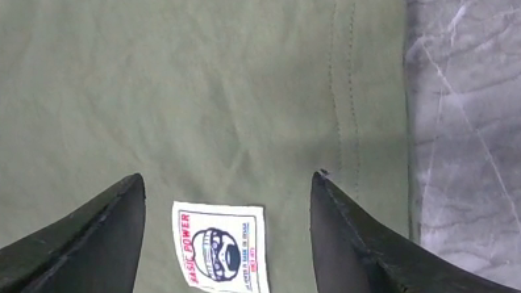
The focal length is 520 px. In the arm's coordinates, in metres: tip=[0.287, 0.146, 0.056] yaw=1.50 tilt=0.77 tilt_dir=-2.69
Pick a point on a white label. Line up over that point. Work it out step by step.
White label: pixel (220, 239)
Going straight down, the gripper lands at: (286, 150)
Offset right in the picture ≈ -0.026 m
Offset up in the picture ≈ -0.039 m
Picture right, in the arm's axes = (cos(yaw), sin(yaw)) = (cos(1.50), sin(1.50)) = (0.071, 0.997)
Picture up, in the arm's axes = (-sin(yaw), cos(yaw)) = (-0.997, 0.071)
Move = offset right * picture right + offset up * picture up = -0.026 * (0.071, 0.997) + (-0.039) * (-0.997, 0.071) = (0.037, -0.029) m
Goal = tip + move = (0.287, 0.146) + (0.037, -0.029) = (0.324, 0.117) m
Distance to move = sqrt(0.037^2 + (-0.029)^2) = 0.047 m
Lined up to begin with (within 0.02 m)? 0.047 >= 0.02, so no
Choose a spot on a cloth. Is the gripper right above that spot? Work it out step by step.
Cloth: pixel (70, 3)
Going straight down, the gripper lands at: (286, 150)
Offset right in the picture ≈ -0.097 m
Offset up in the picture ≈ 0.054 m
Picture right, in the arm's axes = (cos(yaw), sin(yaw)) = (cos(1.50), sin(1.50)) = (0.071, 0.997)
Picture up, in the arm's axes = (-sin(yaw), cos(yaw)) = (-0.997, 0.071)
Move = offset right * picture right + offset up * picture up = -0.097 * (0.071, 0.997) + 0.054 * (-0.997, 0.071) = (-0.061, -0.093) m
Goal = tip + move = (0.287, 0.146) + (-0.061, -0.093) = (0.226, 0.053) m
Distance to move = sqrt((-0.061)^2 + (-0.093)^2) = 0.111 m
Lined up (within 0.02 m)? 0.111 >= 0.02, so no
